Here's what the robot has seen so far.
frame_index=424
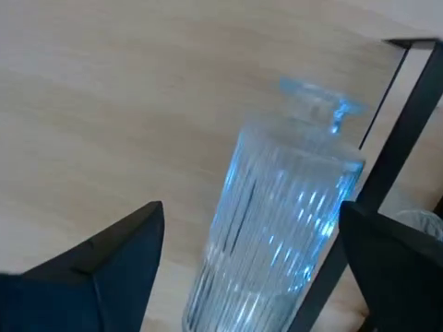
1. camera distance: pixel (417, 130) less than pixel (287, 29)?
yes
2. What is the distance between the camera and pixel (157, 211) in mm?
95mm or so.
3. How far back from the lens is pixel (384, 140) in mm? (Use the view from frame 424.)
It's roughly 118mm from the lens.
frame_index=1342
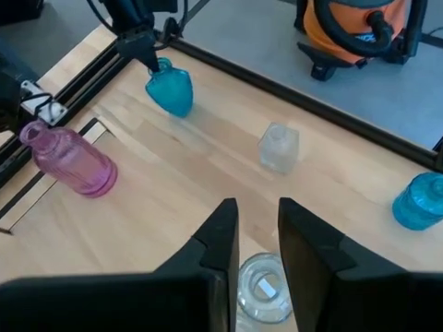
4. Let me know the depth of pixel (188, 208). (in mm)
552mm from the camera.
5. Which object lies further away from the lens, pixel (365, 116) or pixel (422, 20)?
pixel (365, 116)
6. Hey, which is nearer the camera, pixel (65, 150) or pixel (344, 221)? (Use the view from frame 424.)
Pixel (344, 221).
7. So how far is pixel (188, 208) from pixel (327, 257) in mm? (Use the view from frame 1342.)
About 498mm, straight-line.
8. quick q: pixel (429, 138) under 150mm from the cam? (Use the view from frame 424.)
no
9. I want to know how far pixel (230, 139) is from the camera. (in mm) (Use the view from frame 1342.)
Pixel (230, 139) sits about 598mm away.
